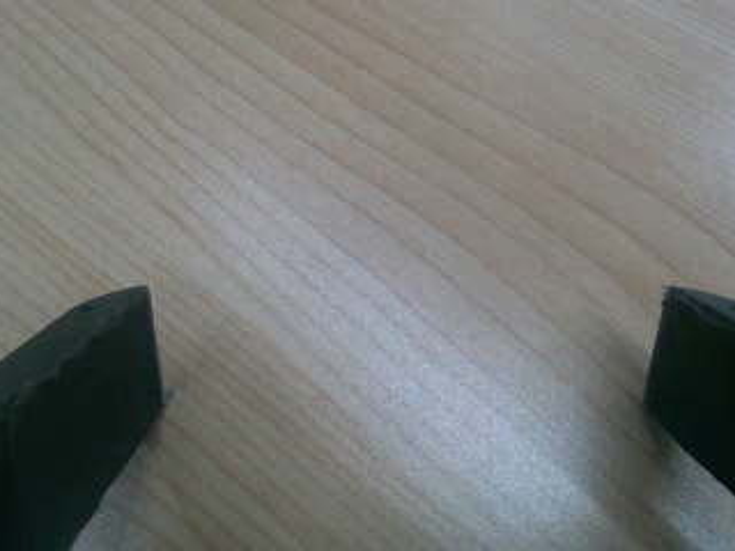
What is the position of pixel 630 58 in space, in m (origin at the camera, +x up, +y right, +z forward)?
(0.060, 0.072, 0.138)

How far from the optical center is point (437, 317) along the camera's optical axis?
0.10 meters

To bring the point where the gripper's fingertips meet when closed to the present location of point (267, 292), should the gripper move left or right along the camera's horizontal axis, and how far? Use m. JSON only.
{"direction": "left", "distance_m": 0.028}

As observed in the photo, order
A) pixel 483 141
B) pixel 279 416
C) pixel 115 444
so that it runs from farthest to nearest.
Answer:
pixel 483 141 → pixel 279 416 → pixel 115 444

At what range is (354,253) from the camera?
110mm

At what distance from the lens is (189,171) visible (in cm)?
11.9

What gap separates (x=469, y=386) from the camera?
9.7 cm

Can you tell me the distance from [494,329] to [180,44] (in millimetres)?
115

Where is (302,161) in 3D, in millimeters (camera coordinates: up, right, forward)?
(27, -16, 121)

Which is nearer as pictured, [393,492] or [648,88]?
[393,492]

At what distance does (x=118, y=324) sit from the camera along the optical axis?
0.228ft

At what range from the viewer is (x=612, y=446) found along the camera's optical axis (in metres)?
0.09

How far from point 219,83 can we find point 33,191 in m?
0.05

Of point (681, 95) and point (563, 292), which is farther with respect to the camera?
point (681, 95)

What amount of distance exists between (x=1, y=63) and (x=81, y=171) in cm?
4.9

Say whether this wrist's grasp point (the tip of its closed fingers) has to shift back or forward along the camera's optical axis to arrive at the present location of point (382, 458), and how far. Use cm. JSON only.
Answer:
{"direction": "back", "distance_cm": 2.2}

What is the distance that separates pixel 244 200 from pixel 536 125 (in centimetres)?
7.5

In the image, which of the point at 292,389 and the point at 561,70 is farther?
the point at 561,70

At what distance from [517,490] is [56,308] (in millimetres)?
98

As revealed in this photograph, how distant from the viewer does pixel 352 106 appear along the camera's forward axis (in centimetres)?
12.9

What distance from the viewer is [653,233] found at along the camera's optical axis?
0.11 m

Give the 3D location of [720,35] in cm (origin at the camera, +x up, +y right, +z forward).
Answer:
(6.8, 10.0, 14.3)

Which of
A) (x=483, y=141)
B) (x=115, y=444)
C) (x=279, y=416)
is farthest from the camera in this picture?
(x=483, y=141)

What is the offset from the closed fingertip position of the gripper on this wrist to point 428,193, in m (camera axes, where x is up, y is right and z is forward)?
(0.025, 0.008, 0.004)

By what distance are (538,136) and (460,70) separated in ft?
0.10

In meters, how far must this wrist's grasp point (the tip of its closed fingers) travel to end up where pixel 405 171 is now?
0.03

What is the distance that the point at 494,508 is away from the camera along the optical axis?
8.8 centimetres
